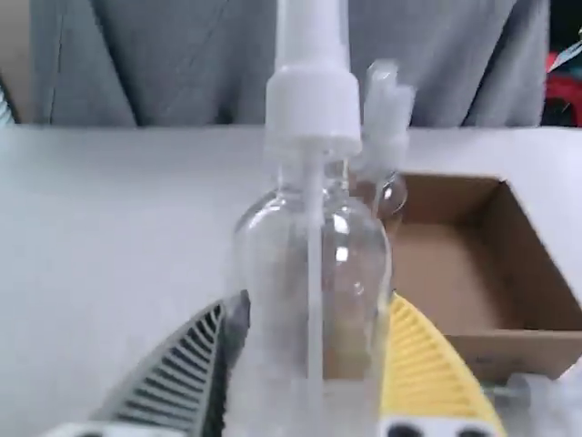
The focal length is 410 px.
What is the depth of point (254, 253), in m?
0.13
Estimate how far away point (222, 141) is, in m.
0.48
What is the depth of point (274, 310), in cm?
12.2
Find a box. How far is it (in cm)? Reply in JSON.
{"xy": [474, 266], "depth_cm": 37.9}
